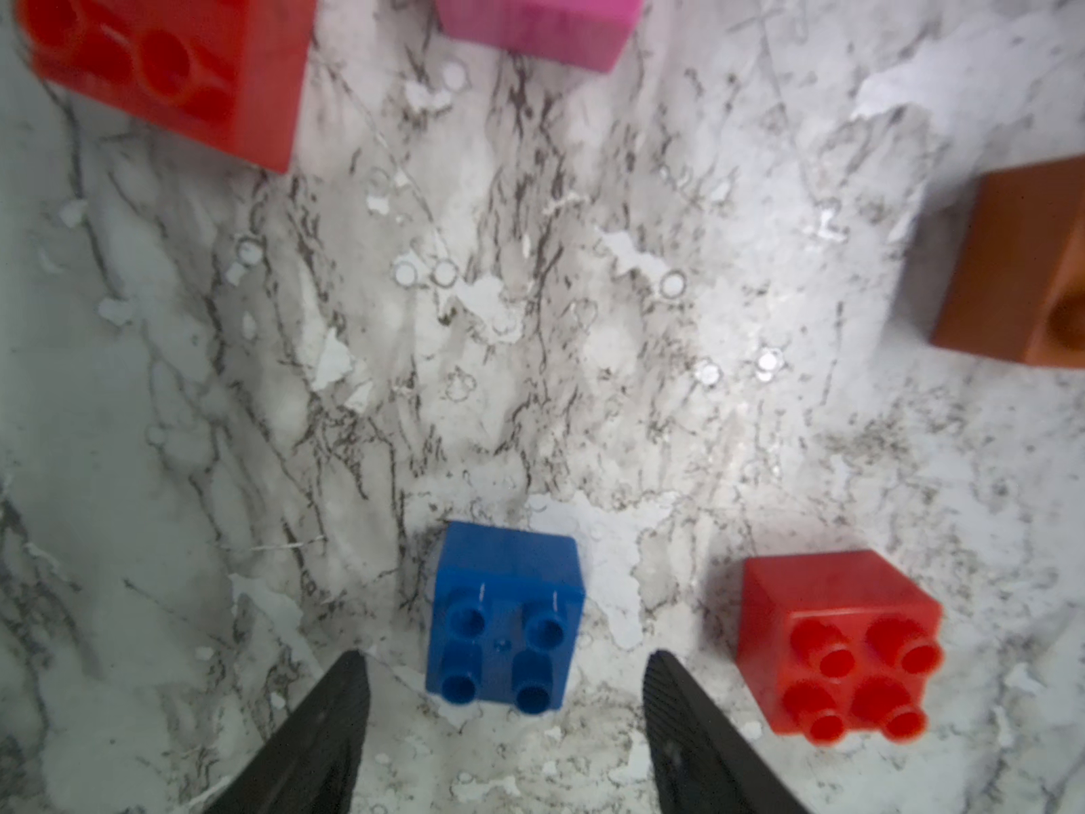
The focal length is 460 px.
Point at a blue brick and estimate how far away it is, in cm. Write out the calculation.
Location: (507, 595)
Endpoints: (433, 609), (577, 629)
Apparent size = √((577 - 433)² + (629 - 609)²) = 145 px
True size ≈ 2.9 cm
Depth = focal length × true size / apparent size = 460 × 2.9 / 145 = 9.2 cm
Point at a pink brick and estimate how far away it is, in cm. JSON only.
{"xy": [575, 32], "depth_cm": 6.9}
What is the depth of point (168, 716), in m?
0.124
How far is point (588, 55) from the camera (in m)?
0.075
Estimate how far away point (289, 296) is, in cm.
9.1
